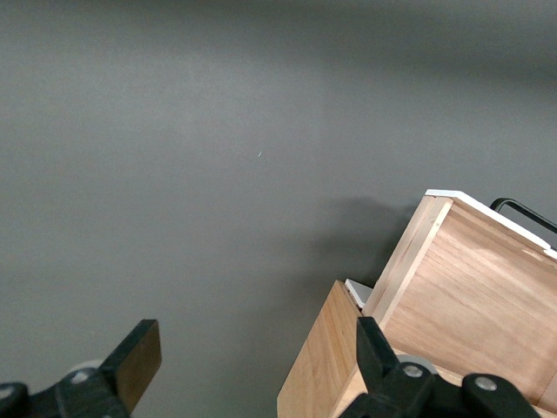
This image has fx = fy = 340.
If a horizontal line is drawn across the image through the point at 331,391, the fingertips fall above it.
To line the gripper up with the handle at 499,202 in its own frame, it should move 11.9 inches right and 2.0 inches up.
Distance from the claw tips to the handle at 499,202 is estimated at 16.5 inches.
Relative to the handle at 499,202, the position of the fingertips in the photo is lower.
